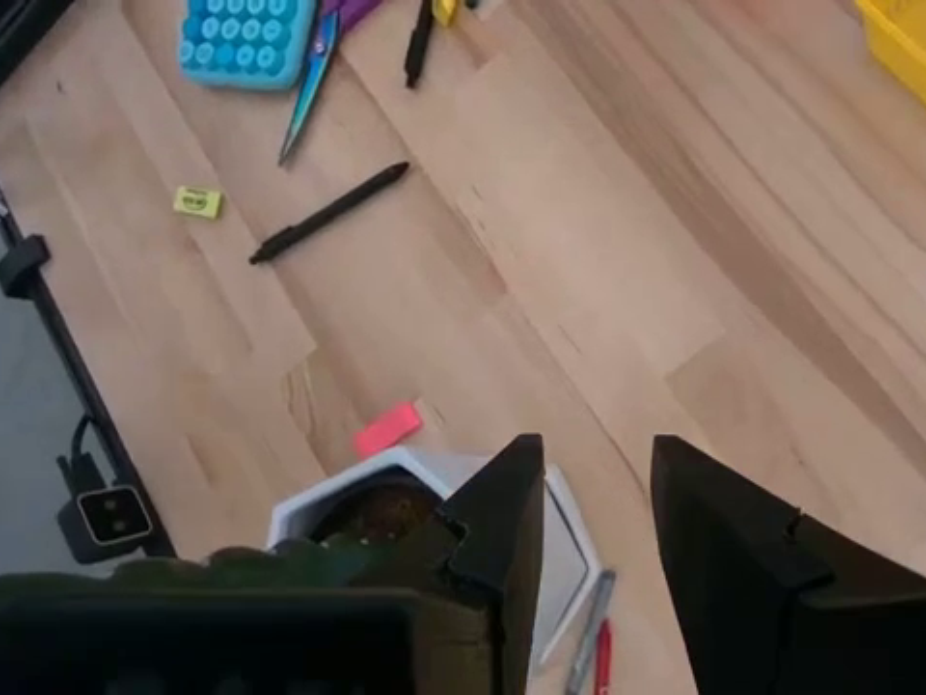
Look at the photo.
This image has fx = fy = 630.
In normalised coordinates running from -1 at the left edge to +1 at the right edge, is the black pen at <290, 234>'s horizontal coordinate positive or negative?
negative
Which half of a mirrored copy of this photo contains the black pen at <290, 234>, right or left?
right
